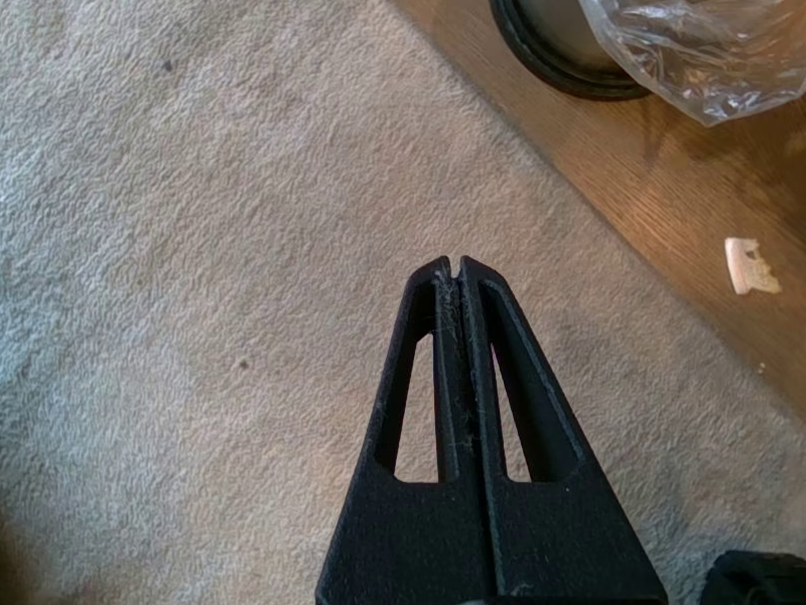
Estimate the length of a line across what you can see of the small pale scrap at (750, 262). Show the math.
True span ≈ 5.2 cm
Opposite edges: (743, 238), (758, 290)
Apparent span = sqrt((758 - 743)^2 + (290 - 238)^2) = 54 px
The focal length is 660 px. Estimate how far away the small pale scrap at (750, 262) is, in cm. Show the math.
Distance from the camera = focal length * true span / apparent span = 660 * 5.2 / 54 = 63.6 cm
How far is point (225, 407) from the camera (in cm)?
61.7
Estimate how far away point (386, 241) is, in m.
0.610
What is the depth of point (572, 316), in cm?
61.7
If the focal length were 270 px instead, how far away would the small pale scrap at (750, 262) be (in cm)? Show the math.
Distance from the camera = focal length * true span / apparent span = 270 * 5.2 / 54 = 26.0 cm
